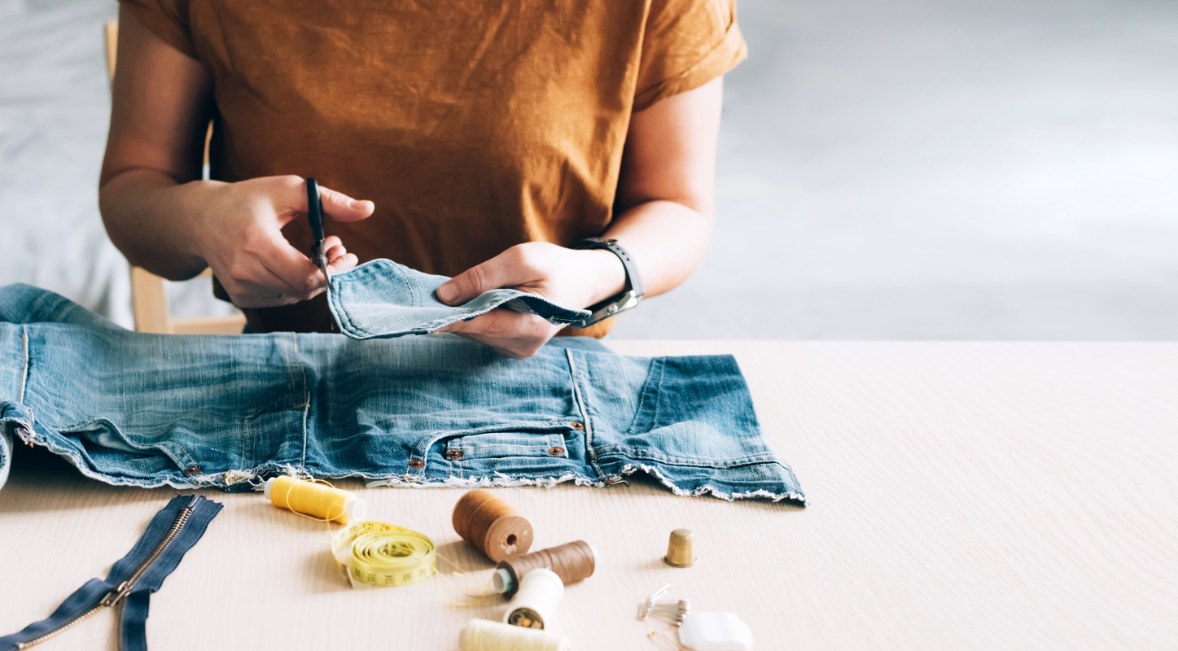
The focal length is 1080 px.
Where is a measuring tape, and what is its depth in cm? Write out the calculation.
Location: (384, 553)
Edge pixels: (331, 546), (436, 561)
Size in pixels = sqrt((436 - 331)**2 + (561 - 546)**2) = 106 px
True size ~ 5.7 cm
Distance from the camera = focal length * true size / size in pixels = 1080 * 5.7 / 106 = 58.1 cm
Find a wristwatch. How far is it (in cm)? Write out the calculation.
Location: (617, 299)
Edge pixels: (610, 240), (613, 314)
Size in pixels = sqrt((613 - 610)**2 + (314 - 240)**2) = 74 px
True size ~ 5.9 cm
Distance from the camera = focal length * true size / size in pixels = 1080 * 5.9 / 74 = 86.1 cm
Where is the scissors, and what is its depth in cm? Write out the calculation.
Location: (316, 227)
Edge pixels: (310, 178), (329, 290)
Size in pixels = sqrt((329 - 310)**2 + (290 - 178)**2) = 114 px
True size ~ 8.1 cm
Distance from the camera = focal length * true size / size in pixels = 1080 * 8.1 / 114 = 76.7 cm
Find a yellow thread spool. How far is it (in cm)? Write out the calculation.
Location: (315, 500)
Edge pixels: (265, 487), (363, 511)
Size in pixels = sqrt((363 - 265)**2 + (511 - 487)**2) = 101 px
True size ~ 5.8 cm
Distance from the camera = focal length * true size / size in pixels = 1080 * 5.8 / 101 = 62.0 cm
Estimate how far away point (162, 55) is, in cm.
91.7
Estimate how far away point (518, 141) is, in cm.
92.1
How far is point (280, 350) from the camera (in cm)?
77.9
